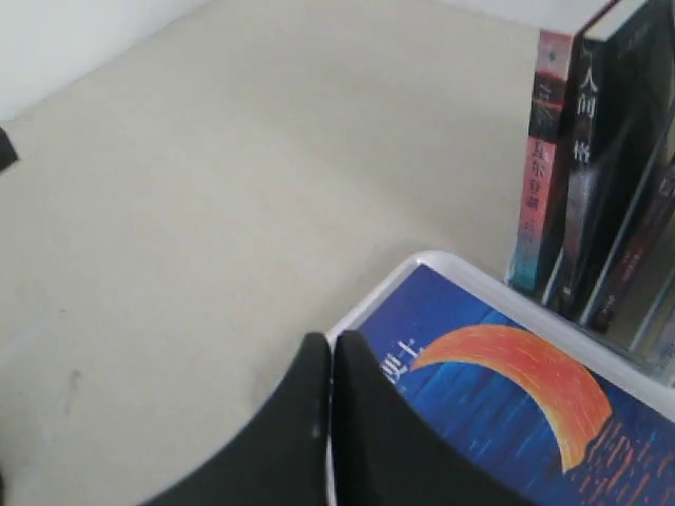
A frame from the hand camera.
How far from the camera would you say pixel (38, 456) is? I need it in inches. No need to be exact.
It's 15 inches away.
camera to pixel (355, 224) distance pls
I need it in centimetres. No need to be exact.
The depth is 48 centimetres.
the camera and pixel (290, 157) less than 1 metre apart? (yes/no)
yes
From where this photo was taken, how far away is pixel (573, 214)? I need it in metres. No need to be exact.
0.31 metres from the camera.
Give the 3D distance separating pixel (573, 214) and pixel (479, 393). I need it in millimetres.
Close to 130 millimetres.
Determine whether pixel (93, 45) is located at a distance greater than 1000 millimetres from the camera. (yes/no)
no
